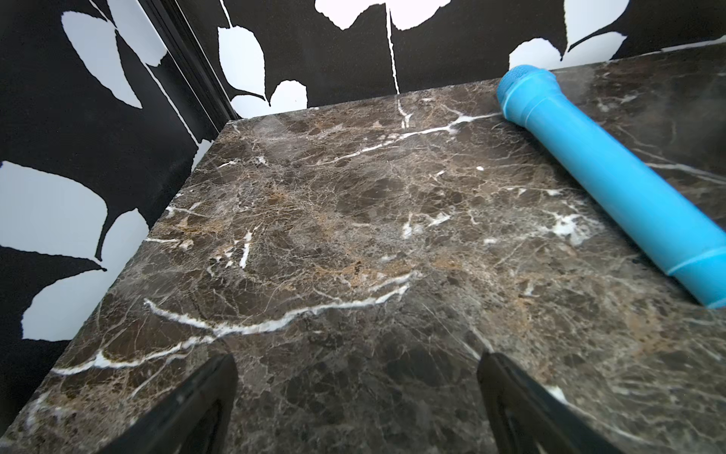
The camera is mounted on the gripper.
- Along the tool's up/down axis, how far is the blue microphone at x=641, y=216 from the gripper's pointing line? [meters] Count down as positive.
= -0.019
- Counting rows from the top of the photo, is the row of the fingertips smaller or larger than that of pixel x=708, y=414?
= Smaller.
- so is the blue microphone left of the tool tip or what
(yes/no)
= No.
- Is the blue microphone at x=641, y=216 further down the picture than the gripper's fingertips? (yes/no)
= No.
